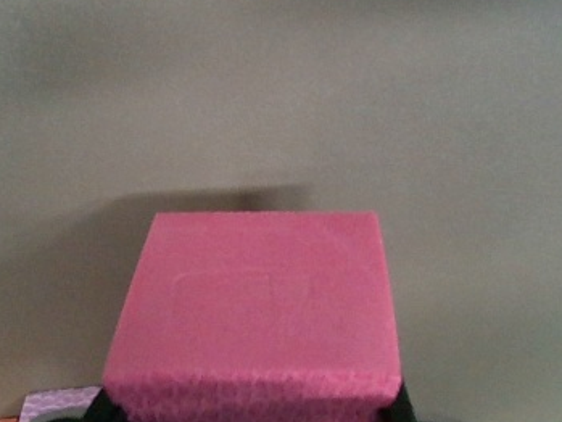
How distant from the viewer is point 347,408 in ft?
0.420

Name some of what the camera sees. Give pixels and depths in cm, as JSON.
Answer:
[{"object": "pink block", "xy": [255, 334], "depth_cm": 13.4}]

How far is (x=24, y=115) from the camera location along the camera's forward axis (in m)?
0.182

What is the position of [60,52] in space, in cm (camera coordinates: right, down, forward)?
(-6.2, -4.5, 17.5)

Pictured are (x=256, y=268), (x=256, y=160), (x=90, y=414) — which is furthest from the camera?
(x=256, y=160)

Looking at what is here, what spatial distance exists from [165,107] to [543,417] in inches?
8.61

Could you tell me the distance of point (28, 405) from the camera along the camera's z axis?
0.225 m

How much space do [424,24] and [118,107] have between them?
0.319 ft

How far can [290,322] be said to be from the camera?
0.448ft

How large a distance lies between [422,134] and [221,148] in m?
0.067

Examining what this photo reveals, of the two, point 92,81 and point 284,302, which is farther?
point 92,81

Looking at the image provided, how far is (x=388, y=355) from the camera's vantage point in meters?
0.130

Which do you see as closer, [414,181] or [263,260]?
[263,260]

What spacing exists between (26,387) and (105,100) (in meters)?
0.109

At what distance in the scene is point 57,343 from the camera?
0.219m

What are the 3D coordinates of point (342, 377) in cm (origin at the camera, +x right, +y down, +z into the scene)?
(1.2, 3.3, 12.5)

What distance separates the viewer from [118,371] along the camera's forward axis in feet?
0.413

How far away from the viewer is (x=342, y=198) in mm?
213
